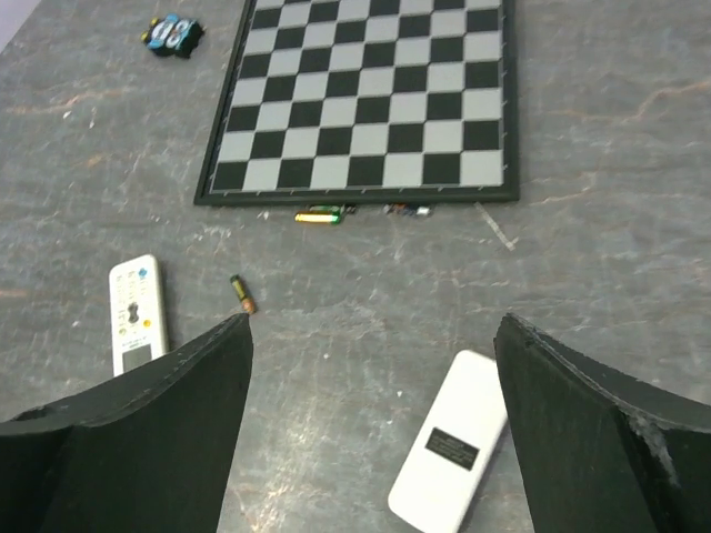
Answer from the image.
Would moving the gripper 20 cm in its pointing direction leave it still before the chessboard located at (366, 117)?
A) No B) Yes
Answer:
B)
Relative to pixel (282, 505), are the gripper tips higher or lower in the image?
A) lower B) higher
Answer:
B)
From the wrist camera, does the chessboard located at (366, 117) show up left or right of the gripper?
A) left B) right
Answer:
A)
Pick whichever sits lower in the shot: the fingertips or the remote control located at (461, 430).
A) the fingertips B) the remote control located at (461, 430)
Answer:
B)
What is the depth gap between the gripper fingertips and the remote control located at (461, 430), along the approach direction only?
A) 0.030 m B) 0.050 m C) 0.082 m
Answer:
B)
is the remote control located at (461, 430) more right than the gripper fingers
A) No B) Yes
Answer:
B)
